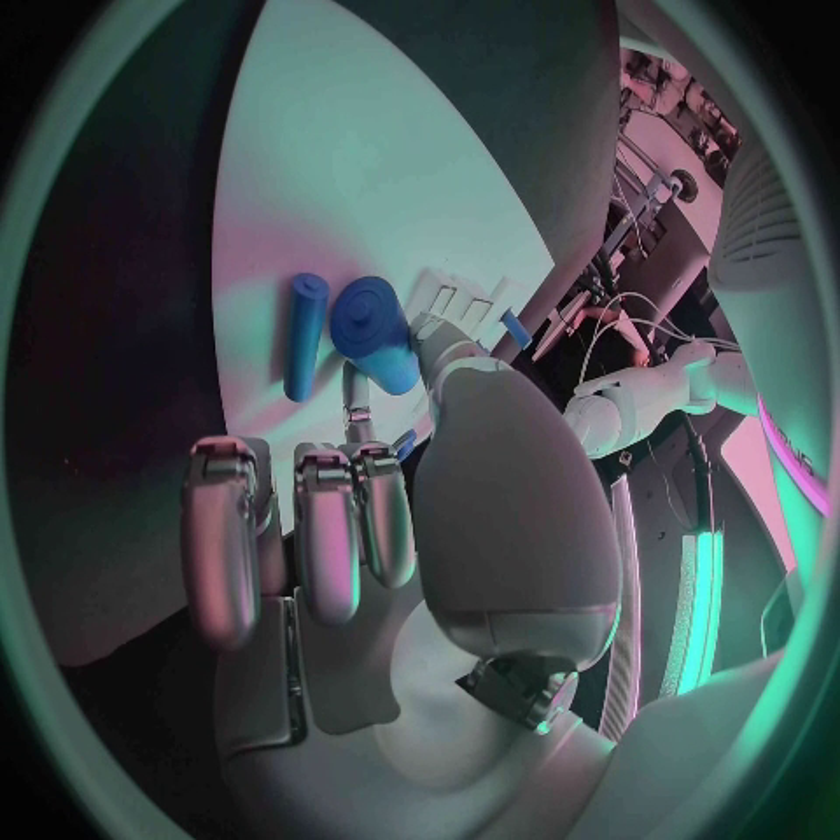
depth of the slimmer blue peg located at (305, 335)
Report lengths in millimetres. Answer in a sentence. The slimmer blue peg located at (305, 335) sits 84 millimeters from the camera.
The length of the slimmer blue peg located at (305, 335) is what (millimetres)? Answer in a sentence. Measured along its longest side, the slimmer blue peg located at (305, 335) is about 50 millimeters.
